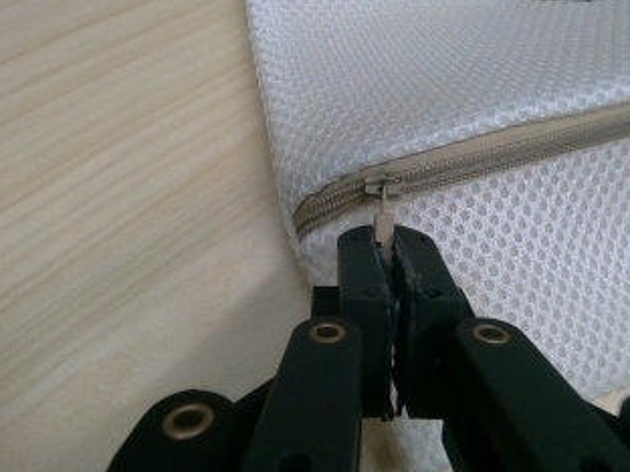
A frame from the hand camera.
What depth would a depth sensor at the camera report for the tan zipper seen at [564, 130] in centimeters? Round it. 11 centimeters
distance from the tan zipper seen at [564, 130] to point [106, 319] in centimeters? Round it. 14 centimeters
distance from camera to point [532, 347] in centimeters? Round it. 7 centimeters
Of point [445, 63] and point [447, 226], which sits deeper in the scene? point [445, 63]
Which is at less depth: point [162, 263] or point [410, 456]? point [410, 456]
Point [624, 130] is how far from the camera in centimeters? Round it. 12 centimeters
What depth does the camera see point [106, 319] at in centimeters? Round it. 12 centimeters
